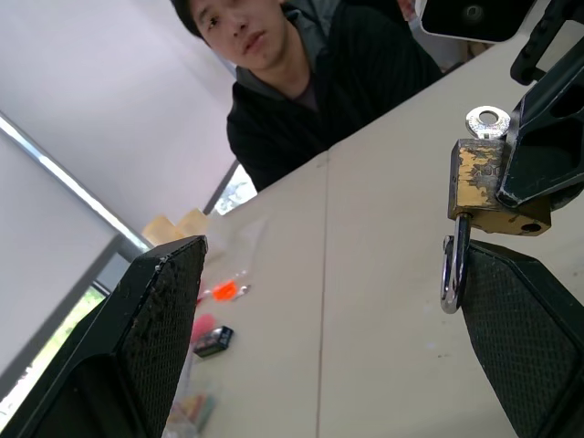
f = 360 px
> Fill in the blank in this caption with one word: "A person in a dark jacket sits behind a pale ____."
table
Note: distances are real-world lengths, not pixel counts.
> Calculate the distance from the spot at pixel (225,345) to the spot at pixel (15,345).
45.5 centimeters
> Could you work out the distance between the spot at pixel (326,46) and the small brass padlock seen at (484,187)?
74.2 centimeters
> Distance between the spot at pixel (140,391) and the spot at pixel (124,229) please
95.9 centimeters
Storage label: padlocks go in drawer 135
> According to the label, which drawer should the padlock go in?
Drawer 135
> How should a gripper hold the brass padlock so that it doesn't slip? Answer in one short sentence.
Grip it firmly by the flat sides of its body.
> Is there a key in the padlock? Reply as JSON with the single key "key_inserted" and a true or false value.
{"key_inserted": true}
